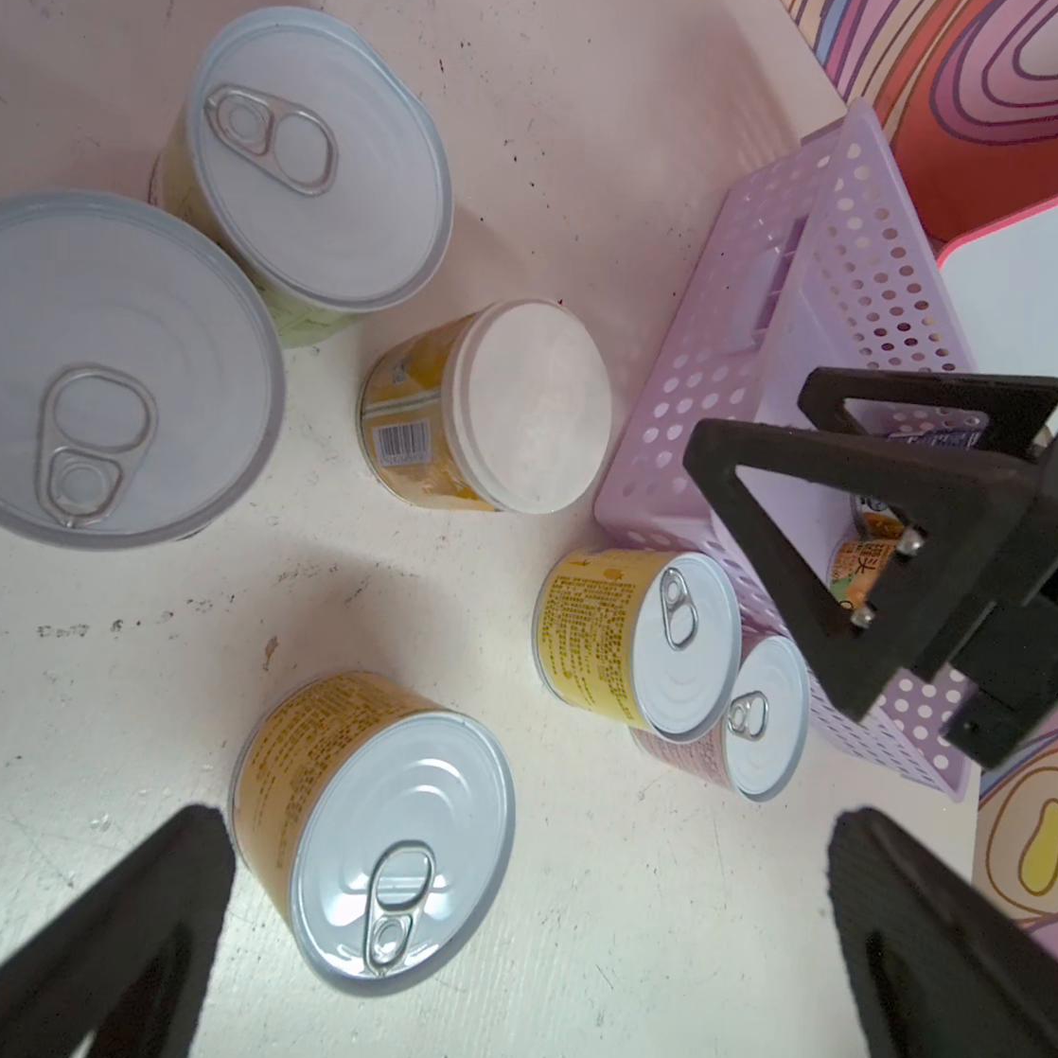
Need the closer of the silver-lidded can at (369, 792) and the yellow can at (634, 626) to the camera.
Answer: the silver-lidded can
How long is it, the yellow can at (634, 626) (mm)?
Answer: roughly 95mm
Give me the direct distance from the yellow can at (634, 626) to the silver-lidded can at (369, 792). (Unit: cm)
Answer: roughly 11.5cm
